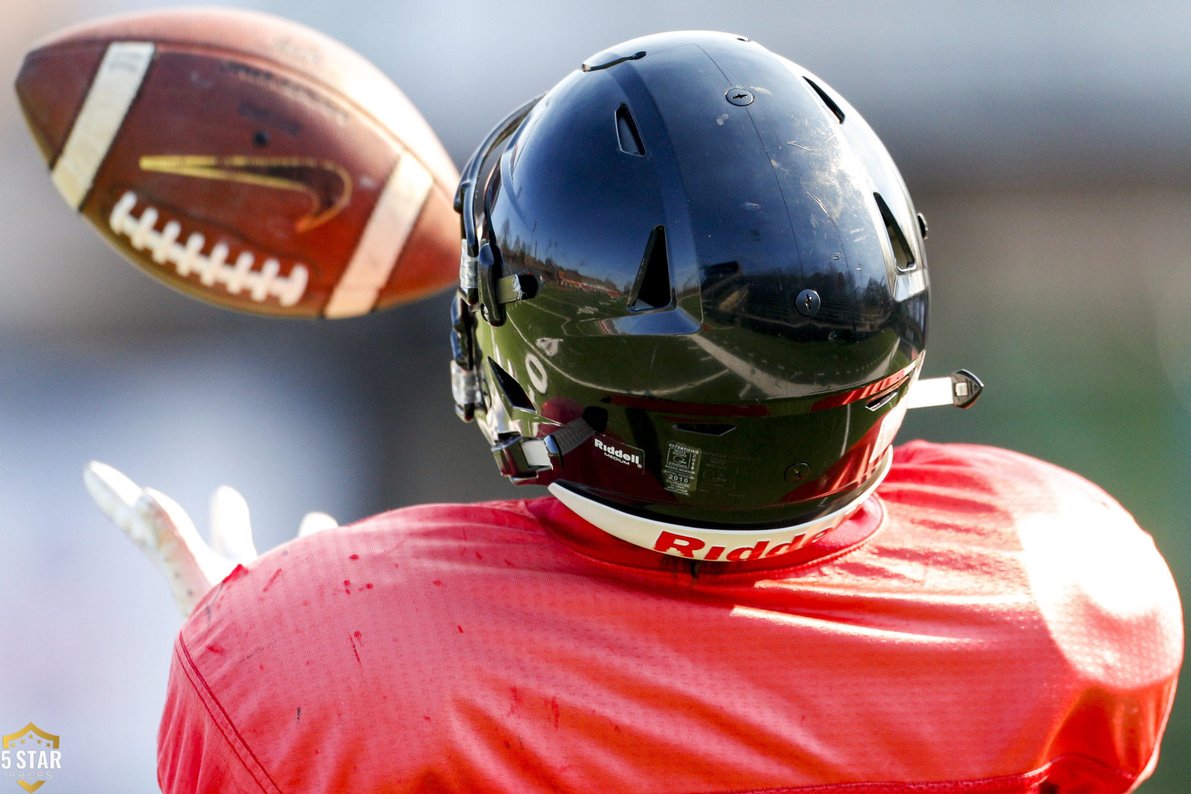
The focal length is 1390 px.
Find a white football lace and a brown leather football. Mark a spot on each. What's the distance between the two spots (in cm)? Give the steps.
White football lace: pixel (206, 262), depth ≈ 76.8 cm
Brown leather football: pixel (245, 162), depth ≈ 76.2 cm
Difference in the image plane ≈ 5.9 cm
Depth difference = 76.8 - 76.2 = 0.6 cm
Straight-line distance = √(difference in the image plane² + depth difference²) = √(5.9² + 0.6²) = 5.9 cm
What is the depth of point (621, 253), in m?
0.460
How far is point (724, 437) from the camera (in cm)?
46.4
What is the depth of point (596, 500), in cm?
48.2
